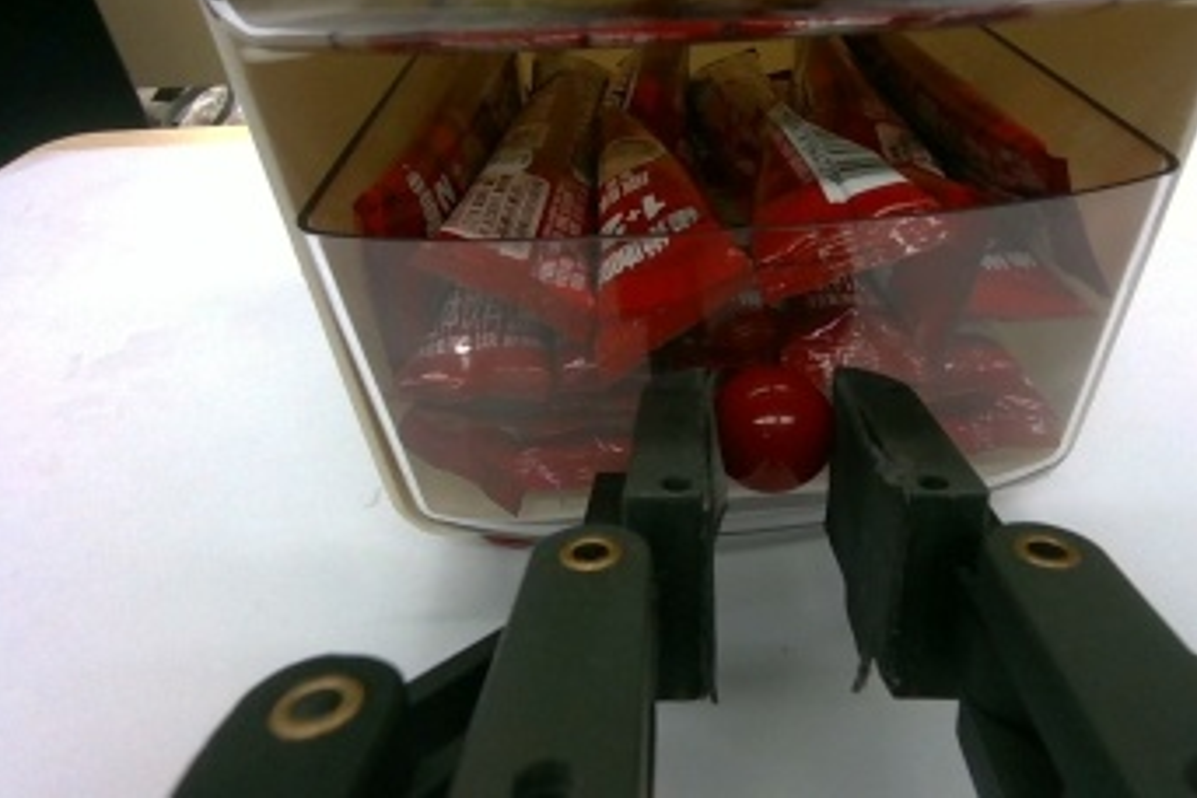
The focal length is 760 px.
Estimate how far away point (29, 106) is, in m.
0.824
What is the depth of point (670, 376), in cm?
9.7
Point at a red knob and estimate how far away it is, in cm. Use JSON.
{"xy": [775, 428], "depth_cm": 9.0}
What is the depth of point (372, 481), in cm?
17.6
